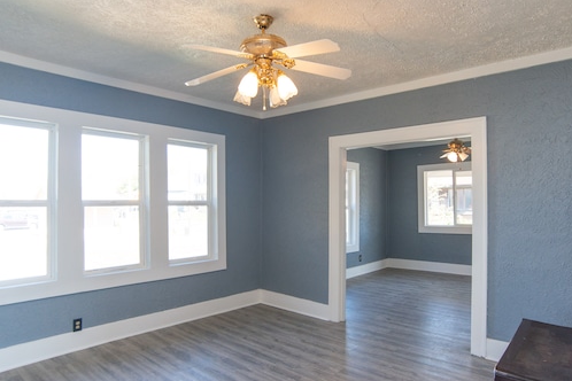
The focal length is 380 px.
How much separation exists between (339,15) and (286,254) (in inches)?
128

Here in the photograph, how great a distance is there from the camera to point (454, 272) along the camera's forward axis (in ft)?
24.8

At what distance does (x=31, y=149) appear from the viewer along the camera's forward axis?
3393mm

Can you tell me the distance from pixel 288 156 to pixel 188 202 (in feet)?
4.68

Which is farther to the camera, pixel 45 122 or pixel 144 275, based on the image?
pixel 144 275

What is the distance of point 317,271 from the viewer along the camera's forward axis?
15.6 feet

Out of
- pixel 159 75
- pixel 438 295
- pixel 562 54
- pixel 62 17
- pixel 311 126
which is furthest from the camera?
pixel 438 295

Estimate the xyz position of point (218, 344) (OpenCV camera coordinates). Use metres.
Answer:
(-0.66, 1.51, 3.77)

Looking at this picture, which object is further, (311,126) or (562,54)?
(311,126)

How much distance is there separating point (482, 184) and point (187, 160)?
319cm

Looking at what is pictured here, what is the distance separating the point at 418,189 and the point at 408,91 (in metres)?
4.39

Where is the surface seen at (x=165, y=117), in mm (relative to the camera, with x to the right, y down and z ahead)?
(-1358, -824, 4301)

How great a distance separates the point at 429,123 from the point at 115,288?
357 cm

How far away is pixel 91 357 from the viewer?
3417mm

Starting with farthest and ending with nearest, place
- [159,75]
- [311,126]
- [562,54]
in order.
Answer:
[311,126] > [159,75] > [562,54]

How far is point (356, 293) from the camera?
601 centimetres

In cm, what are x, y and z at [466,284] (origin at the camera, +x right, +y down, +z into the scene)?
(306, 158, 663)

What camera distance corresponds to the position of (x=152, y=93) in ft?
13.7

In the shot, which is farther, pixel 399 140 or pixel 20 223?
pixel 399 140

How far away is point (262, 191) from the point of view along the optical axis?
17.7 ft

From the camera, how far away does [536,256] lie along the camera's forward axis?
129 inches

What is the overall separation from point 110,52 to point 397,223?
22.0 ft

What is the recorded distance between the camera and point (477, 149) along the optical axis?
360cm
